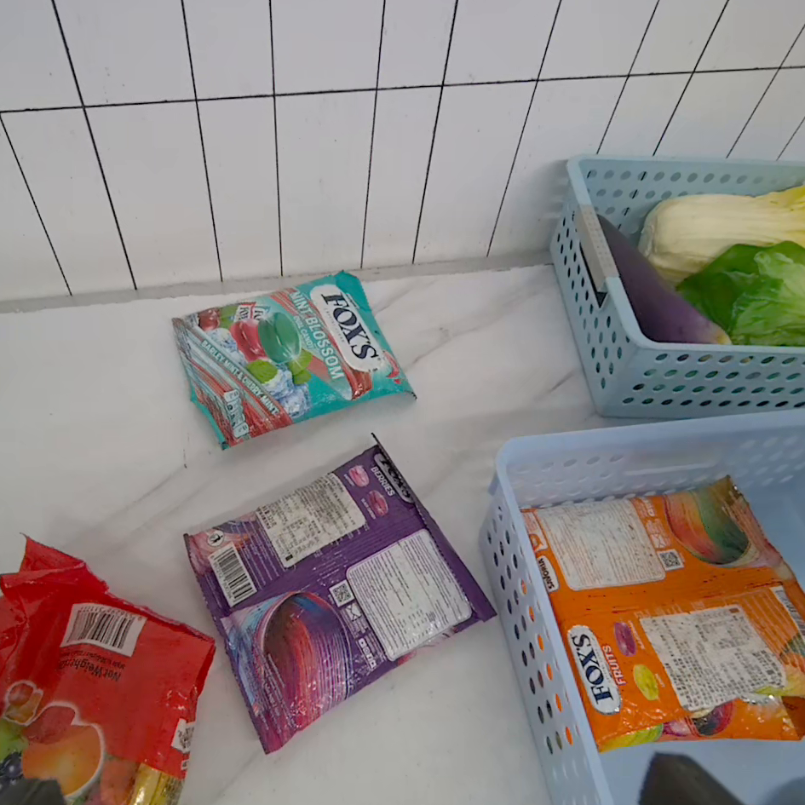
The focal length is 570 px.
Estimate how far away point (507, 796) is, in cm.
31.4
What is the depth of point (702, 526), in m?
0.356
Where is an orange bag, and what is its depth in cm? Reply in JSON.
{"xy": [698, 645], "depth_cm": 31.5}
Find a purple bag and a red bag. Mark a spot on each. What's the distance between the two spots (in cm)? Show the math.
Purple bag: pixel (334, 581), depth ≈ 34.5 cm
Red bag: pixel (56, 691), depth ≈ 28.1 cm
Difference in the image plane ≈ 14.3 cm
Depth difference = 34.5 − 28.1 = 6.4 cm
Straight-line distance = √(difference in the image plane² + depth difference²) = √(14.3² + 6.4²) = 15.7 cm
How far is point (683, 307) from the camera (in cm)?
41.4
